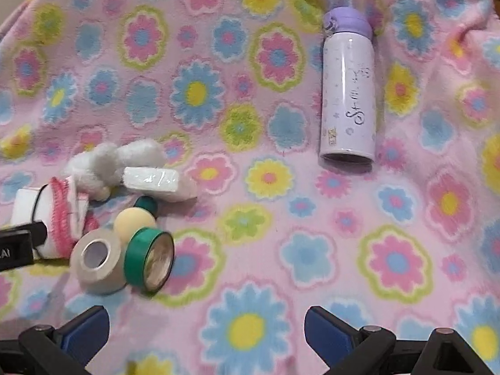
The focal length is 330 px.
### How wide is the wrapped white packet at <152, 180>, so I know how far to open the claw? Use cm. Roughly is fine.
3

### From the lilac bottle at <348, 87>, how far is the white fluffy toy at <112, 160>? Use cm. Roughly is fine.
26

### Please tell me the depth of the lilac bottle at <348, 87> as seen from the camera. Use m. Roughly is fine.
0.32

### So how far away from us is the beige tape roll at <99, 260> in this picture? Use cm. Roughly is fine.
26

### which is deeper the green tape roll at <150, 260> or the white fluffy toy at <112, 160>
white fluffy toy

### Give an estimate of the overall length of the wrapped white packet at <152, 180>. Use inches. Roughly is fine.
3

